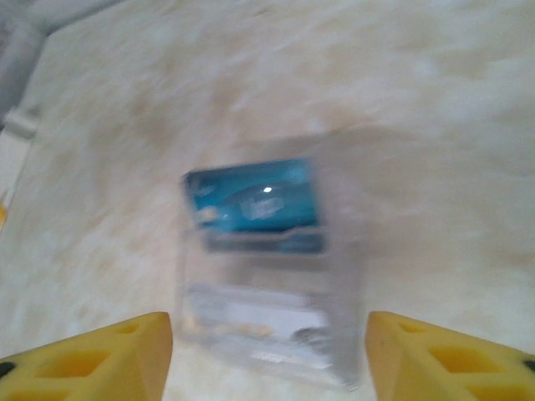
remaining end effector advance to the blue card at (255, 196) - 11 centimeters.
